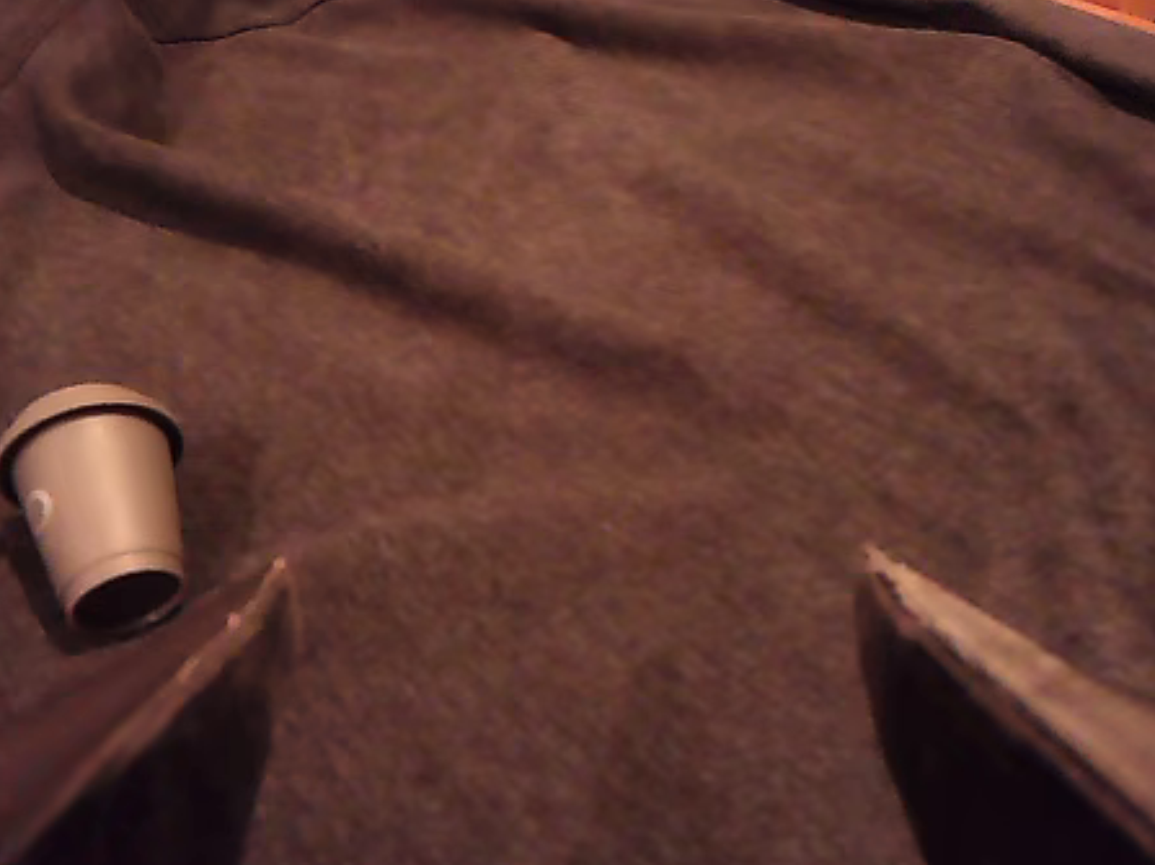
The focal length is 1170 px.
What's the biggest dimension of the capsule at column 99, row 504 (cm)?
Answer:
close to 4.8 centimeters
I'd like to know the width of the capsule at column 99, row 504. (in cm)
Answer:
I'd say 2.9 centimeters.
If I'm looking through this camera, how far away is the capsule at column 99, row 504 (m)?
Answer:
Depth: 0.219 meters.
